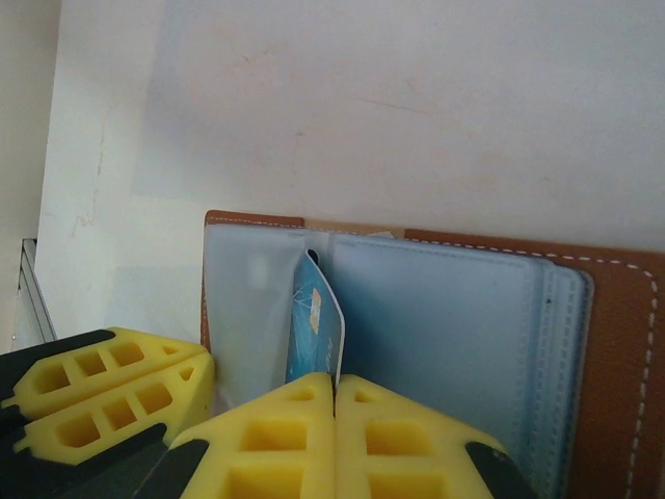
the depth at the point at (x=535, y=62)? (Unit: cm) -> 8.9 centimeters
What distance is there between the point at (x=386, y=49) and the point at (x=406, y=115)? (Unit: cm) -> 2.2 centimeters
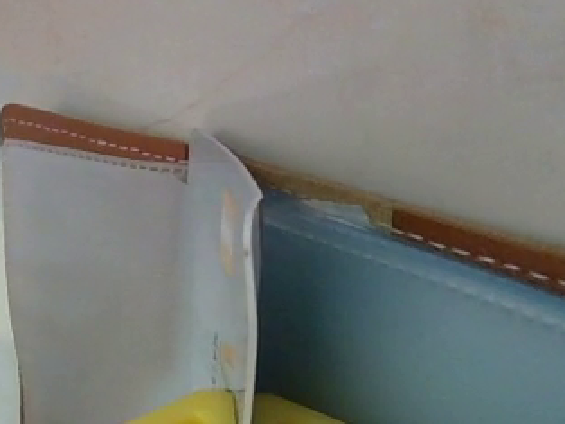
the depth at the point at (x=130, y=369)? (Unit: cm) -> 14.2 centimeters
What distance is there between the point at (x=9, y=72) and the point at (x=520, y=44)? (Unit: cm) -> 13.4 centimeters
